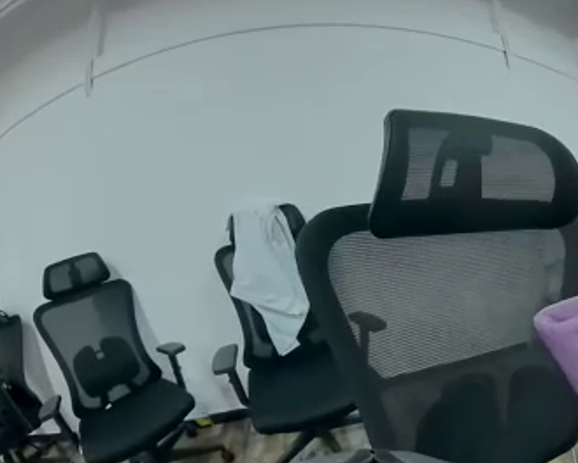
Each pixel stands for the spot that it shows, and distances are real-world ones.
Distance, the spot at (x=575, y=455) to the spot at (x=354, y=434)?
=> About 1.04 metres.
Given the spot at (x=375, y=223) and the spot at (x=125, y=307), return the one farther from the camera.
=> The spot at (x=125, y=307).
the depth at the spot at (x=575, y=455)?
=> About 0.38 metres.
